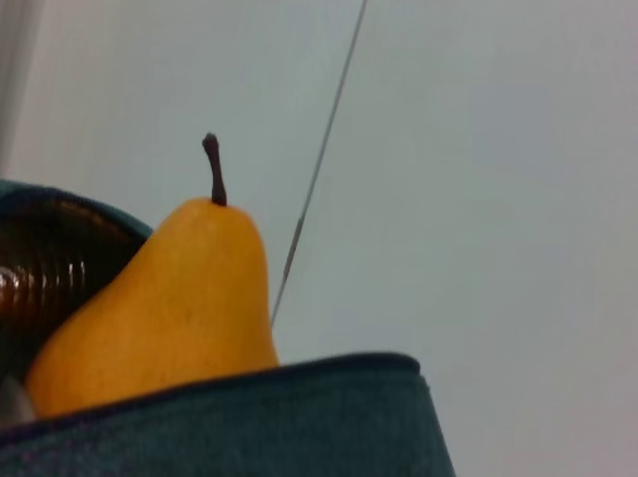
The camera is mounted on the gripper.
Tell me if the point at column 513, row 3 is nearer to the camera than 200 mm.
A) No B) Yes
A) No
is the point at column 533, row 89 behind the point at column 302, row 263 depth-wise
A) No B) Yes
A) No
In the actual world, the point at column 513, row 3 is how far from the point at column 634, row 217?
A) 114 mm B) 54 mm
A) 114 mm
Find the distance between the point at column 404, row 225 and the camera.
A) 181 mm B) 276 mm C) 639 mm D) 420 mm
D) 420 mm
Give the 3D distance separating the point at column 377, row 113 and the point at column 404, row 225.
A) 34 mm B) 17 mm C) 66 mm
C) 66 mm
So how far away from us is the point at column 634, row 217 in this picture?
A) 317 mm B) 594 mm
A) 317 mm
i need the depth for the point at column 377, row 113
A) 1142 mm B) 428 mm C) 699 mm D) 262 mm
B) 428 mm
